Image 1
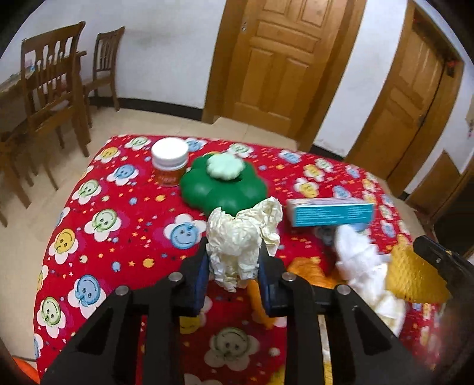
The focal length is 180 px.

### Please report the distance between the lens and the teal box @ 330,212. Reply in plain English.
Close to 151 mm.

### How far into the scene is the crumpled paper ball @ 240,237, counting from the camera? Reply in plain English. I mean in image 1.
100 mm or so.

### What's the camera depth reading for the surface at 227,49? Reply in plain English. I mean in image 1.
Maybe 1098 mm.

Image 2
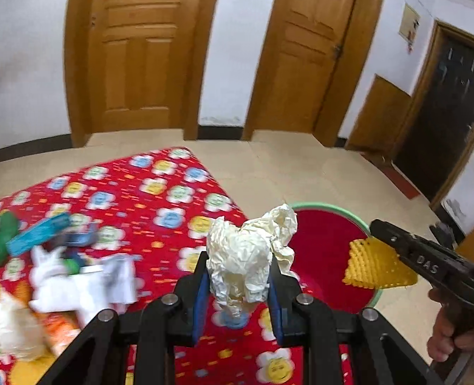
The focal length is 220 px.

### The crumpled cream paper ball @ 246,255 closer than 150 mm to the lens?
Yes.

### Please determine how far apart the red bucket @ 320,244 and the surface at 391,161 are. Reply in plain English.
I'd say 2480 mm.

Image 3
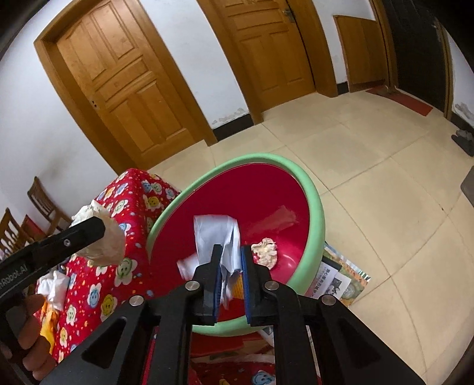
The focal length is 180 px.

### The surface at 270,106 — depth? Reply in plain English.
About 1631 mm from the camera.

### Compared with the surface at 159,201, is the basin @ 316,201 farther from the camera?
No.

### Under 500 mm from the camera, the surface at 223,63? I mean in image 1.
No.

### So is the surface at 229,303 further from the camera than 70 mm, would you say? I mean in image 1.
Yes.

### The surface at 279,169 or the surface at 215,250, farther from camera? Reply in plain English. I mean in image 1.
the surface at 279,169

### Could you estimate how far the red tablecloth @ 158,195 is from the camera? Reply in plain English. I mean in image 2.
Around 305 mm.

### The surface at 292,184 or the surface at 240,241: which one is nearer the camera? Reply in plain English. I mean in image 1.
The closer one is the surface at 240,241.

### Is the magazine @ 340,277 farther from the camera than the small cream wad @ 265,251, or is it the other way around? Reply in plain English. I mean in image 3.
the small cream wad

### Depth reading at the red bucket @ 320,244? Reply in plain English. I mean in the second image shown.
Looks like 443 mm.

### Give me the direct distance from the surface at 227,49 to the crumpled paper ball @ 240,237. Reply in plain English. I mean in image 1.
~1551 mm

